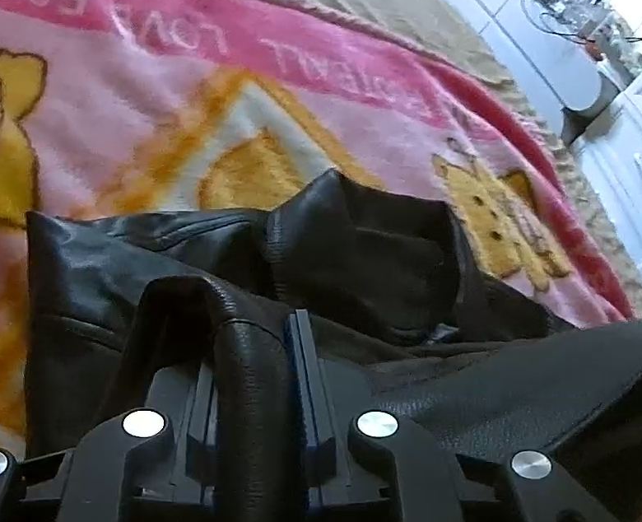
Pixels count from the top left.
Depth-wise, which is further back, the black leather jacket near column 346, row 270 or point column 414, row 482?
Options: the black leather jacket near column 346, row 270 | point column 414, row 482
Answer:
the black leather jacket near column 346, row 270
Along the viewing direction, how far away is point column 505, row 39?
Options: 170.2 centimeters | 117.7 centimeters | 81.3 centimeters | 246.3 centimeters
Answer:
170.2 centimeters
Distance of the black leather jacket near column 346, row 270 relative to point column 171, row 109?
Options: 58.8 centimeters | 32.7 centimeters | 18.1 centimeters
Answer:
18.1 centimeters
